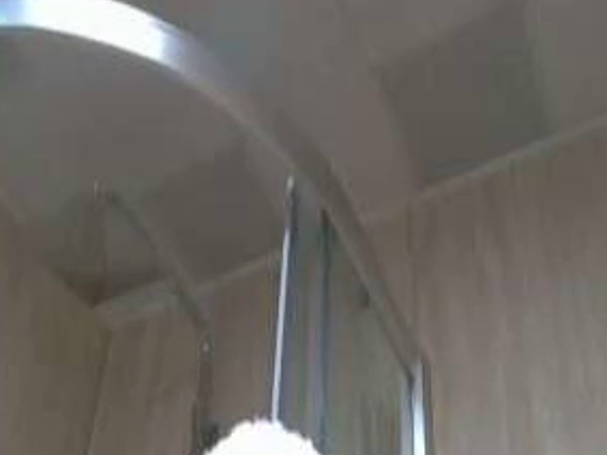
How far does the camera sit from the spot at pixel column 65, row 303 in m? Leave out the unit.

1.69

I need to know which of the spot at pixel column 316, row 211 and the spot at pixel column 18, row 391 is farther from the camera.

spot at pixel column 18, row 391

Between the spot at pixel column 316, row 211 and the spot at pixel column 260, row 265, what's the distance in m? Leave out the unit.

0.60

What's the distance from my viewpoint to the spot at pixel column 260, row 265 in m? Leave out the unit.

1.65

